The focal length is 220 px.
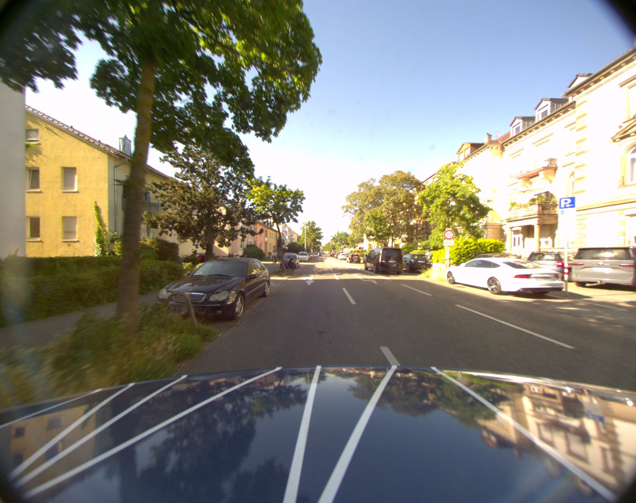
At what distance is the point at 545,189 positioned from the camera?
59.8 feet

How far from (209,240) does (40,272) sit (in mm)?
7738

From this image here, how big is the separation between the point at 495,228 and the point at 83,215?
3524cm

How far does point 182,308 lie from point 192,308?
0.22 metres

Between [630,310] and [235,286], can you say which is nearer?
[235,286]

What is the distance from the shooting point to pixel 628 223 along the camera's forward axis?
13.1 metres

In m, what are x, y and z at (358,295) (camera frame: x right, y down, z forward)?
(1.55, 1.63, 8.81)

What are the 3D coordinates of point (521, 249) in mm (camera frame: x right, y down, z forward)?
(19549, -464, 21574)

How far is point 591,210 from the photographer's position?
14680 mm

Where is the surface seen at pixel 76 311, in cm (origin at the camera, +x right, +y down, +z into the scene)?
(-619, 146, 570)

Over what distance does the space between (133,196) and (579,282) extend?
1579 centimetres

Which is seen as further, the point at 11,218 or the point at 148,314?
the point at 11,218

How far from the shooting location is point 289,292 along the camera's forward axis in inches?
374

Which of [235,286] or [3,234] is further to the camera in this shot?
[3,234]

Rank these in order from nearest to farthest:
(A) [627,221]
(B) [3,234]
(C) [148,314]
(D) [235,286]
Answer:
(C) [148,314], (D) [235,286], (B) [3,234], (A) [627,221]

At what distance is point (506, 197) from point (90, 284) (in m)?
28.1

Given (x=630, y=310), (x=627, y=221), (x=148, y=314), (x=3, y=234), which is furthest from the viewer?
(x=627, y=221)

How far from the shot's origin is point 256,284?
21.8 ft

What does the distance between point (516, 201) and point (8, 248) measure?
120 feet

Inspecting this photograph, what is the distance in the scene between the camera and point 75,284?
6.01 meters

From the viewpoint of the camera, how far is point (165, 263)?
1449 centimetres

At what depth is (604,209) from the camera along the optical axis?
553 inches

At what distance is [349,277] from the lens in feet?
48.9
